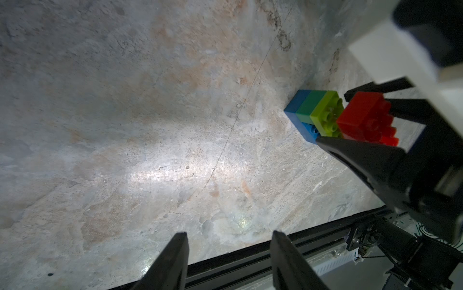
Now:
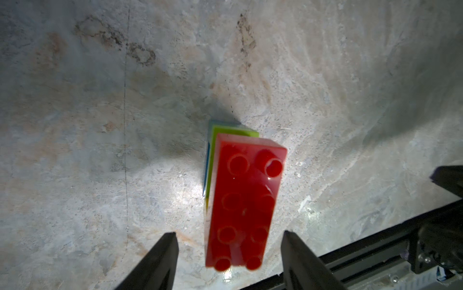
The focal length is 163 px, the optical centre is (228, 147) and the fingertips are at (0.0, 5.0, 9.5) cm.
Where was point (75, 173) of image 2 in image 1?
[202, 106]
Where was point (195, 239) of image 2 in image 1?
[252, 193]
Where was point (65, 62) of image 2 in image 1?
[240, 17]
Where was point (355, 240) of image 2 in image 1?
[329, 221]
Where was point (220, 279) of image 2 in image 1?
[252, 231]
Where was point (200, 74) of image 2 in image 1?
[306, 73]
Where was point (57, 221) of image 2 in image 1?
[167, 142]
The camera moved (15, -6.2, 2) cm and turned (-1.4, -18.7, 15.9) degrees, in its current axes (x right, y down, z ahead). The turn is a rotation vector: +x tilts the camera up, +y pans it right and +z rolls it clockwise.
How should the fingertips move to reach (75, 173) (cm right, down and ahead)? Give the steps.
Match in image 1: (202, 106)
Lens distortion: small
With the camera's turn undone = (202, 106) rotated by (1.4, 18.7, -15.9) degrees = (244, 103)
Shift in x = 244 - 75 = 169 px
Pixels from centre = 244 - 228 = 16 px
Depth = (focal length · move right - pixels from centre · move ahead) / shift = (163 · 15 - 16 · 2) / 169 = (2445 - 32) / 169 = 2413 / 169 = 14.3 cm
Right of the camera ≈ -13.5 cm
Down from the camera ≈ 2.1 cm
Offset = (right, down, depth) - fingertips = (-13.5, 2.1, 14.3) - (0.0, 5.0, 9.5) = (-13.5, -2.9, 4.8) cm
Between the fingers? no
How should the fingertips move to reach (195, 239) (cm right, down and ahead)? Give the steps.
Match in image 1: (252, 193)
Lens distortion: small
With the camera's turn undone = (252, 193) rotated by (1.4, 18.7, -15.9) degrees = (324, 177)
Shift in x = 324 - 195 = 129 px
Pixels from centre = 324 - 228 = 96 px
Depth = (focal length · move right - pixels from centre · move ahead) / shift = (163 · 15 - 96 · 2) / 129 = (2445 - 192) / 129 = 2253 / 129 = 17.5 cm
Right of the camera ≈ -3.5 cm
Down from the camera ≈ 9.3 cm
Offset = (right, down, depth) - fingertips = (-3.5, 9.3, 17.5) - (0.0, 5.0, 9.5) = (-3.5, 4.3, 8.0) cm
Between the fingers? no
